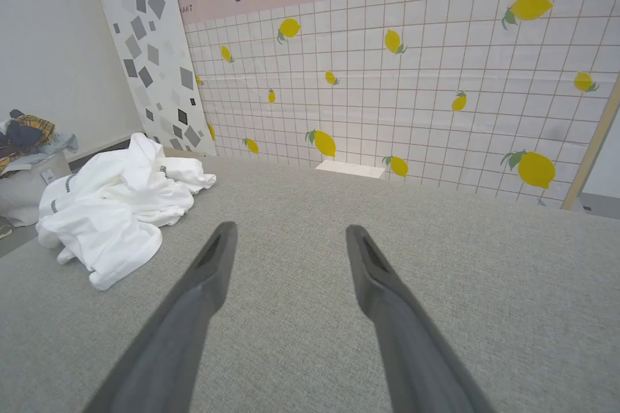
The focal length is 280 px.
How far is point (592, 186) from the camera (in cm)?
75.9
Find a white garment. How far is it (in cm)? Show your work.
Position in the image: (105, 207)
Edges: (65, 263), (162, 147)
Size in pixels = √((162 - 65)² + (263 - 147)²) = 151 px
True size ≈ 17.5 cm
Depth = focal length · true size / size in pixels = 280 · 17.5 / 151 = 32.5 cm
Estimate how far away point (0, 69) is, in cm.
132.8
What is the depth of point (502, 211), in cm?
30.1
